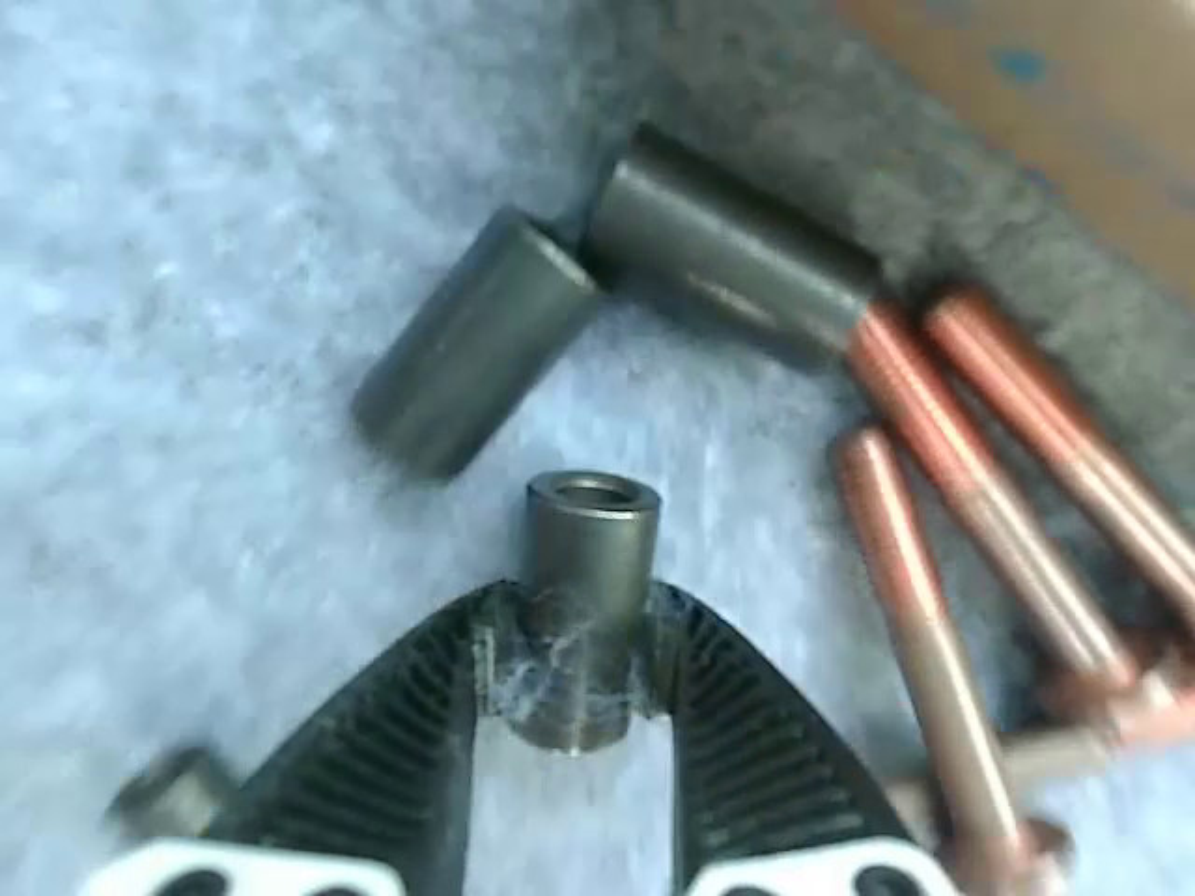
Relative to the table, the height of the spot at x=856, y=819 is 52 mm.
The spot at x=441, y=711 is 36 mm above the table.
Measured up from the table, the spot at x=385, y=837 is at 54 mm.
